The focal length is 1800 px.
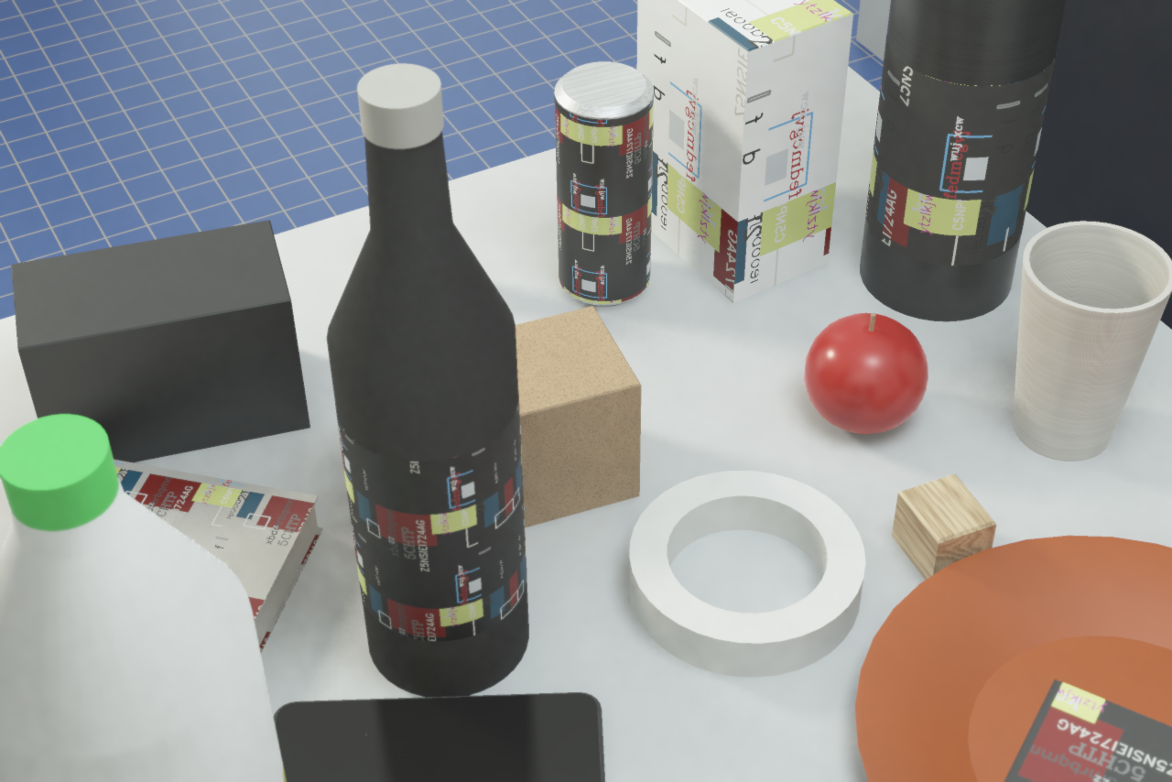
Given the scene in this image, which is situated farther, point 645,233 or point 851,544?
point 645,233

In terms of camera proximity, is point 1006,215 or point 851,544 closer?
point 851,544

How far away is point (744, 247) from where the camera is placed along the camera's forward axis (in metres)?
1.01

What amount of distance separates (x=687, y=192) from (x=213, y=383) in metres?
0.29

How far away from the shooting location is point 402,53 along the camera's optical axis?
8.996ft

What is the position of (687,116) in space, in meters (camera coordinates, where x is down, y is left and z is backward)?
(-0.152, -0.056, -0.995)

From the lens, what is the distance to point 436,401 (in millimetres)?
699

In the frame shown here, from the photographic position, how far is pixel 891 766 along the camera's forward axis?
0.77 metres

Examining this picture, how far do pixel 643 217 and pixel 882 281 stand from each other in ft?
0.47

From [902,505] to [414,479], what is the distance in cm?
26.6

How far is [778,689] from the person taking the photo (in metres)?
0.82

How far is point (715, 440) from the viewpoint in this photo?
94.5 cm

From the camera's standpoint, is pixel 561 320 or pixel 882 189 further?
pixel 882 189

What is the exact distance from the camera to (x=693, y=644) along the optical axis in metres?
0.82

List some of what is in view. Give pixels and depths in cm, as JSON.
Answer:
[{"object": "block", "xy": [940, 525], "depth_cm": 85.2}, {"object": "bottle", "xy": [428, 415], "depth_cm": 70.3}]

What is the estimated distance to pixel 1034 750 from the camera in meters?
0.54

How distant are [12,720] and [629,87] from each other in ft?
1.78

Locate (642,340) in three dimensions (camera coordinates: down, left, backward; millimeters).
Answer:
(-28, -32, -1007)
